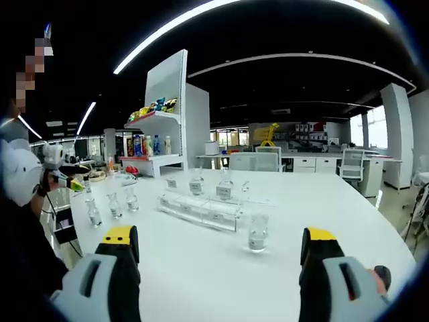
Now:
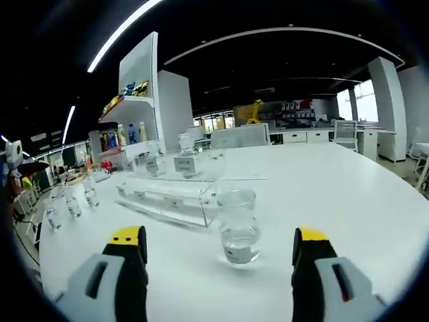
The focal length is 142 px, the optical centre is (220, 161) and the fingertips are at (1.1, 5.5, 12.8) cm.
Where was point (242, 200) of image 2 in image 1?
[262, 219]
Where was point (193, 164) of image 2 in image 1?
[229, 193]
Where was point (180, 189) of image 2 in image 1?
[219, 207]
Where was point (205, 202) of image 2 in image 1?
[237, 217]
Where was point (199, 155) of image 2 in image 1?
[234, 187]
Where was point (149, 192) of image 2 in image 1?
[195, 207]
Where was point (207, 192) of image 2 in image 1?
[239, 211]
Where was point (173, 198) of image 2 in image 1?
[215, 213]
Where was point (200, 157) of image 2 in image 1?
[234, 188]
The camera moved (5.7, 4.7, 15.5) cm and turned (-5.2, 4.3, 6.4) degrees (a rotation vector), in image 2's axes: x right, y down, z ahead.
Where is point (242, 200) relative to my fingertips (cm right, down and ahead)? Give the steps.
In image 1: (262, 219)
Lens distortion: too large to triangulate
Estimated depth: about 12.4 cm
Right of the camera = (x - centre x) * depth / focal length = (242 - 220) * 12.4 / 142 = 1.9 cm
Down from the camera = (y - centre y) * depth / focal length = (200 - 161) * 12.4 / 142 = 3.4 cm
From the fingertips = (right, down, depth) - fingertips = (1.9, 3.4, 12.4) - (1.1, 5.5, 12.8) = (0.8, -2.1, -0.4) cm
Between the fingers? no
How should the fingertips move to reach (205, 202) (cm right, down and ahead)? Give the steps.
In image 1: (237, 217)
Lens distortion: too large to triangulate
Estimated depth: about 22.7 cm
Right of the camera: about -2.4 cm
Down from the camera: about 6.9 cm
From the fingertips = (right, down, depth) - fingertips = (-2.4, 6.9, 22.7) - (1.1, 5.5, 12.8) = (-3.5, 1.4, 9.9) cm
Between the fingers? no
